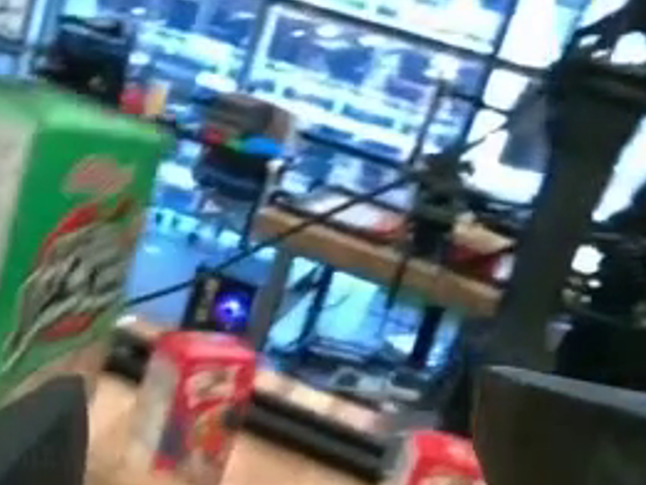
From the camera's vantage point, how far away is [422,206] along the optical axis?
2.19m

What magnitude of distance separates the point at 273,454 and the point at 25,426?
0.70 m

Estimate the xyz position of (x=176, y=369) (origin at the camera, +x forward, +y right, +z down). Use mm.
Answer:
(575, -108, 93)

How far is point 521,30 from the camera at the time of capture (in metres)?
4.04

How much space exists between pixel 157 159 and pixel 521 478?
186 mm

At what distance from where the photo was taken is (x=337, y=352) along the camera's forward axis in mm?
3602

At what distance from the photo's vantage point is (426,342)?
367.8cm

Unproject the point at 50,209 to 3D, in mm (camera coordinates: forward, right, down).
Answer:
(213, -75, -9)

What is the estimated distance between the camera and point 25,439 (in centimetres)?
8.0

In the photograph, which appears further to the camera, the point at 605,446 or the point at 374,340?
the point at 374,340

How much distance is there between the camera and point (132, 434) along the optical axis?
1.988 ft

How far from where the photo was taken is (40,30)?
3.89 meters

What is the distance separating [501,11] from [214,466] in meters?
3.75

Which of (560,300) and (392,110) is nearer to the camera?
(560,300)

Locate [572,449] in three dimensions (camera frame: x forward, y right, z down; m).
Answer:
(0.086, 0.025, 0.021)

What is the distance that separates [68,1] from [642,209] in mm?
2772

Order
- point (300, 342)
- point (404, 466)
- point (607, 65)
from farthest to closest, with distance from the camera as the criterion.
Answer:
1. point (300, 342)
2. point (607, 65)
3. point (404, 466)

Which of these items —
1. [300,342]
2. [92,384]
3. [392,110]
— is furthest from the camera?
[392,110]

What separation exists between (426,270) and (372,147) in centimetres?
198.0

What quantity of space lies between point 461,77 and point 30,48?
214.2 centimetres

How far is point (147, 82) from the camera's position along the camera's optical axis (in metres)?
3.99

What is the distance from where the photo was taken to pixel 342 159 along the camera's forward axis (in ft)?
13.42
